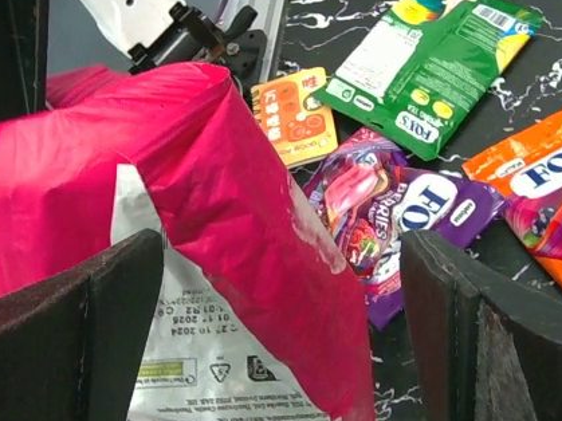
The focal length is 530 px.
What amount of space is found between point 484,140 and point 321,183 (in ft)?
0.470

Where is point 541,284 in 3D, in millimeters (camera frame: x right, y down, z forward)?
(189, 54, 375)

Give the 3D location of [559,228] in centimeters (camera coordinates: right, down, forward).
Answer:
(19.5, 1.3, 35.8)

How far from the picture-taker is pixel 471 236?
38.7 centimetres

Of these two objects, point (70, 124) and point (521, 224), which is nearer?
point (70, 124)

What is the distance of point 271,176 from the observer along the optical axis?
0.461ft

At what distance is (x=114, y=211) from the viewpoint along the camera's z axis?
13.3cm

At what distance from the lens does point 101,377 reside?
0.356 ft

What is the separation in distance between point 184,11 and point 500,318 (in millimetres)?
405

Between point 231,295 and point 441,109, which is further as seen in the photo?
point 441,109

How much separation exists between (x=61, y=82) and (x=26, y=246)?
0.208ft

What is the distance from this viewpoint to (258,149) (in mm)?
138

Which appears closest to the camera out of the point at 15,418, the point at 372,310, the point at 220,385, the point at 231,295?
the point at 15,418

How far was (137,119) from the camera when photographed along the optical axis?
0.412 feet

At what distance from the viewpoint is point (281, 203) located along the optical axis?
0.142m

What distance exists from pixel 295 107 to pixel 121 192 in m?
0.400

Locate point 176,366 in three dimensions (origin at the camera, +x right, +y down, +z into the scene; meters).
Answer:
(-0.030, 0.045, 0.156)

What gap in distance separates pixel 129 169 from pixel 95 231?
2.2cm

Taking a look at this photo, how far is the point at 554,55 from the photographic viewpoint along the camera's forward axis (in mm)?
436

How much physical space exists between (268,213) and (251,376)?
51mm

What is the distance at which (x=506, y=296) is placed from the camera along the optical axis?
9.1 cm

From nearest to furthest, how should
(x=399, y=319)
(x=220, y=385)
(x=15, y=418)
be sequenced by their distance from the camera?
(x=15, y=418) → (x=220, y=385) → (x=399, y=319)

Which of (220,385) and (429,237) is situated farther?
(220,385)
